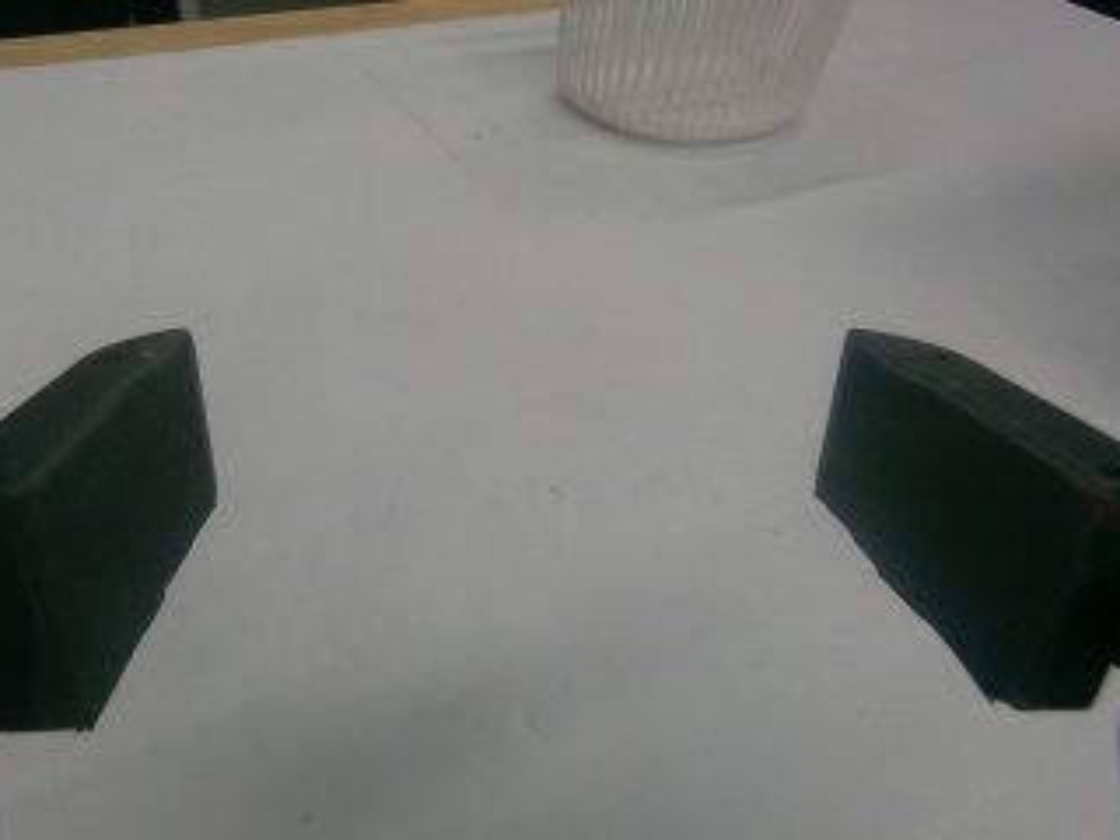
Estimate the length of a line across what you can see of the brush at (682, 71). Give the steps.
Actual size: about 12.0 cm
Endpoints: (558, 71), (820, 71)
Size in pixels = 820 - 558 = 262 px
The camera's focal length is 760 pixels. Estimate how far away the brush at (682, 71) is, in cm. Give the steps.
Depth = focal length * actual size / size in pixels = 760 * 12.0 / 262 = 34.8 cm
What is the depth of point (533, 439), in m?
0.212
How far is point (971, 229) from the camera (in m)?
0.313
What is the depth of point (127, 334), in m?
0.229
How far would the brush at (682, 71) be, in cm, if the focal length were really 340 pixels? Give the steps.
Depth = focal length * actual size / size in pixels = 340 * 12.0 / 262 = 15.6 cm
